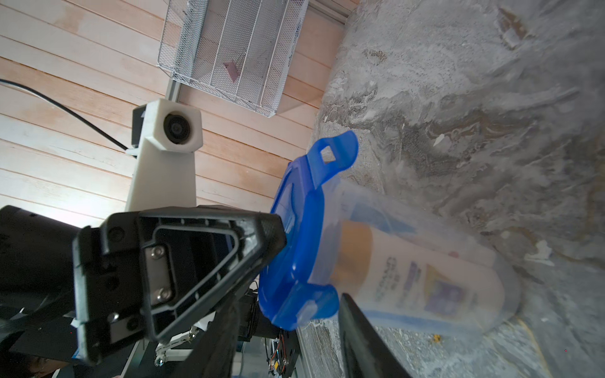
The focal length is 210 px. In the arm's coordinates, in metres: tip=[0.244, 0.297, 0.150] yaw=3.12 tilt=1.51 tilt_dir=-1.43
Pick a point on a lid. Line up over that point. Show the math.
Lid: at (293, 301)
Going straight down, the gripper lands at: (511, 352)
Offset right in the image ≈ 0.004 m
Offset up in the image ≈ 0.000 m
Image right, in the arm's axes = (cos(yaw), sin(yaw)) = (cos(3.12), sin(3.12)) = (-1.000, 0.022)
Image up, in the arm's axes = (-sin(yaw), cos(yaw)) = (-0.022, -1.000)
Move = offset right × image right + offset up × image up = 0.004 × (-1.000, 0.022) + 0.000 × (-0.022, -1.000) = (-0.004, 0.000) m
Target = tip + move = (0.244, 0.297) + (-0.004, 0.000) = (0.240, 0.297) m
Length of the move = √((-0.004)² + 0.000²) = 0.004 m
Lined up to begin with (within 0.02 m)? 0.004 < 0.02, so yes
